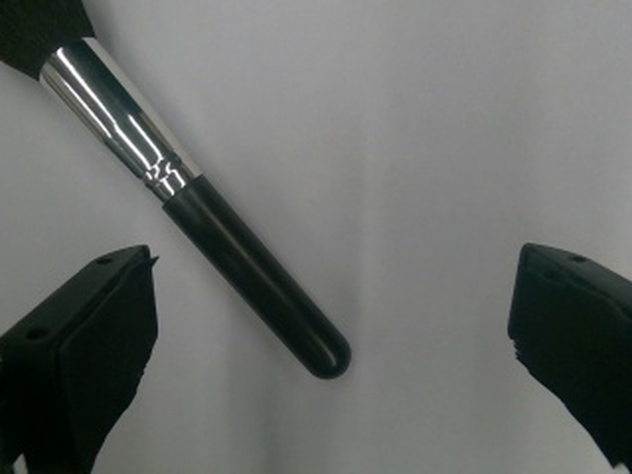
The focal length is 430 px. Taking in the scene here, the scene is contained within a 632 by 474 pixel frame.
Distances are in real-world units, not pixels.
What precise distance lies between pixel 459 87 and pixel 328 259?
7.6cm

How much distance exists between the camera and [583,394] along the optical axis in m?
0.08

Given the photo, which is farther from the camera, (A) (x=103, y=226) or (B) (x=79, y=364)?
(A) (x=103, y=226)

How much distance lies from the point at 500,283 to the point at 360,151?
0.07 metres

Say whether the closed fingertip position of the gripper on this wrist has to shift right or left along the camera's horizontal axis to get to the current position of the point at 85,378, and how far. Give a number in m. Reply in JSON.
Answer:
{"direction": "left", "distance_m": 0.038}

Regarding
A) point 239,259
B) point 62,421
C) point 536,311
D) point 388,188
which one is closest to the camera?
point 62,421

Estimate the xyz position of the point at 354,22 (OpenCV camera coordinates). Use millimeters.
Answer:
(13, -73, 146)

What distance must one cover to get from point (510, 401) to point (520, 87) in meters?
0.12

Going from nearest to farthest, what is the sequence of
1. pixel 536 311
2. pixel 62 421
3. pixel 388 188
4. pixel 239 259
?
pixel 62 421, pixel 536 311, pixel 239 259, pixel 388 188

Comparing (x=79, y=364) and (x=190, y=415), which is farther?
(x=190, y=415)

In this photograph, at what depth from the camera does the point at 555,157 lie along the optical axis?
16.0 centimetres

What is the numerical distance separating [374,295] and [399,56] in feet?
0.28

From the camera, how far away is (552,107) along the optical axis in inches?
6.22

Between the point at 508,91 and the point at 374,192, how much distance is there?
0.06 m

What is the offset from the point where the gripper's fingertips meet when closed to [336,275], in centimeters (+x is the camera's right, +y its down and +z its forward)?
(0.4, 0.7, 4.3)

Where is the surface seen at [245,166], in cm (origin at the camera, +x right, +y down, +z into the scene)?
(-2.4, -2.4, 14.7)

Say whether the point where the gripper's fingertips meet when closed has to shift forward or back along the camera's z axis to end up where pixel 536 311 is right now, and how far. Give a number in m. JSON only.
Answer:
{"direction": "back", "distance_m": 0.023}

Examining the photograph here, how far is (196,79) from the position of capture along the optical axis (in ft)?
0.47

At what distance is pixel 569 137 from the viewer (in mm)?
160

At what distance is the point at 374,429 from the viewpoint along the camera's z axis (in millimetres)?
165

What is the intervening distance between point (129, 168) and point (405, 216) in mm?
95

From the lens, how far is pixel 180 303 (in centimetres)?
15.0

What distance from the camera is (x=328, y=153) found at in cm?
15.0

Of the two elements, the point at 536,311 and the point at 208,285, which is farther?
the point at 208,285

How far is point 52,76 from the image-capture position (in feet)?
0.39

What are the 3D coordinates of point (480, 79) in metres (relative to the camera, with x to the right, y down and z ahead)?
(0.058, -0.055, 0.154)

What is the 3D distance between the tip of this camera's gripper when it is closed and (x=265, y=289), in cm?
3.2
